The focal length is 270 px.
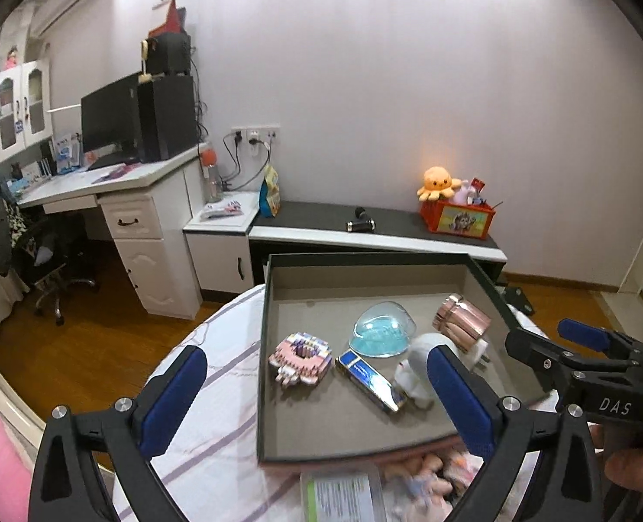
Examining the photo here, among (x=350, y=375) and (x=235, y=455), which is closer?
(x=235, y=455)

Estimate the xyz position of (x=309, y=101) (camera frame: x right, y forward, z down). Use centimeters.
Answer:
(-5.1, 106.4, -73.1)

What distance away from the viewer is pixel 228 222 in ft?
3.525

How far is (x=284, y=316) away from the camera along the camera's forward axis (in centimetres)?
30.9

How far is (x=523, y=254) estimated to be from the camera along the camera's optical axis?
142.1 cm

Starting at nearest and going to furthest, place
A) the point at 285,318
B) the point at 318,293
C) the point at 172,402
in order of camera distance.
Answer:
the point at 172,402 → the point at 285,318 → the point at 318,293

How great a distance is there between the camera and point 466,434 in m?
0.065

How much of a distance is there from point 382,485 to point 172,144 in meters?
1.241

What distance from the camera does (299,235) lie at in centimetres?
107.1

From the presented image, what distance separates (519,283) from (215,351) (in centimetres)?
198.4

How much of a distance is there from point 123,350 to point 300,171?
48.89 inches

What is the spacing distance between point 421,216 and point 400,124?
475 mm

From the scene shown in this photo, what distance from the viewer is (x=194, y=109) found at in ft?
3.293

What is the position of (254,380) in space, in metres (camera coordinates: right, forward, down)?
(-0.066, 0.240, 0.119)

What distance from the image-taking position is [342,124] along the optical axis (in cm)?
111.9

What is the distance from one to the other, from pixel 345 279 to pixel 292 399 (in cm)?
16.8

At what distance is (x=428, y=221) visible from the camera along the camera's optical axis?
1.196 metres

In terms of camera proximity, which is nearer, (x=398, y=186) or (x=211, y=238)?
(x=211, y=238)

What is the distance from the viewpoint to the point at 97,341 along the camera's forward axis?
3.166 ft

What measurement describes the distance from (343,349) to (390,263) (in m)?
0.131

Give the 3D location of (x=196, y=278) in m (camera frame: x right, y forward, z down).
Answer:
(-0.606, 1.198, 0.083)

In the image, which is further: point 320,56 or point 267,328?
point 320,56

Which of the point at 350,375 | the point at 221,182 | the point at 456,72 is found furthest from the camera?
the point at 221,182
